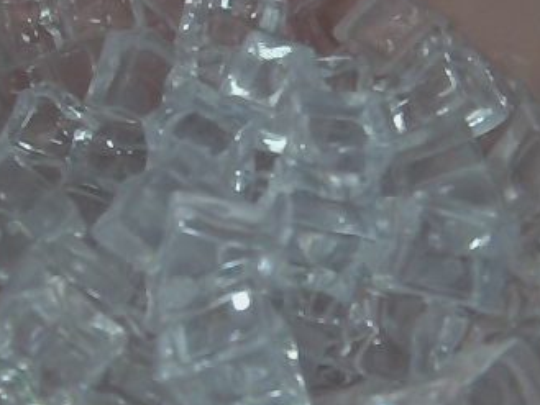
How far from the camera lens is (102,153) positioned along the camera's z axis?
0.628ft

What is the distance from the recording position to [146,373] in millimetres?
135

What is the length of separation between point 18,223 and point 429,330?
3.43 inches

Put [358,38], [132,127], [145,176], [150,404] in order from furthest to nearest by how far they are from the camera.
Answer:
[358,38]
[132,127]
[145,176]
[150,404]

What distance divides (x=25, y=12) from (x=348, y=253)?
11.5 centimetres

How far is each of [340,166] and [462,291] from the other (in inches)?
1.50

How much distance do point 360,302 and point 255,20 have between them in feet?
0.307

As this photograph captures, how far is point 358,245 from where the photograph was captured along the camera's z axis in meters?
0.160

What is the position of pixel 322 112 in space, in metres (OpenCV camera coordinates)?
(0.012, -0.021, 0.180)

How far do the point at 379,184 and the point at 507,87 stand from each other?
50 mm

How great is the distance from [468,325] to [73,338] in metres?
0.078

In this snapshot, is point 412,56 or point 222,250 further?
point 412,56

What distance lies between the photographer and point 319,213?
162 millimetres

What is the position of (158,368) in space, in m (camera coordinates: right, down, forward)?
(-0.020, 0.029, 0.134)

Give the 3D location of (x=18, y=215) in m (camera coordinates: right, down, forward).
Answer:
(-0.053, 0.003, 0.159)

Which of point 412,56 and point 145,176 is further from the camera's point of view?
point 412,56

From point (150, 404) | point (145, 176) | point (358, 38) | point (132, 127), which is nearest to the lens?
point (150, 404)

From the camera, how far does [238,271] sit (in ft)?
0.473

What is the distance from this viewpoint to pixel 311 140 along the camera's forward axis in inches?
6.86

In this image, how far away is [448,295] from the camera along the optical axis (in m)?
0.156

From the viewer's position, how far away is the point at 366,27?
0.707 feet

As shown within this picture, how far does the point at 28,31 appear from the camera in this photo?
20.4 centimetres

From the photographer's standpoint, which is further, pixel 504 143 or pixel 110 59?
pixel 110 59
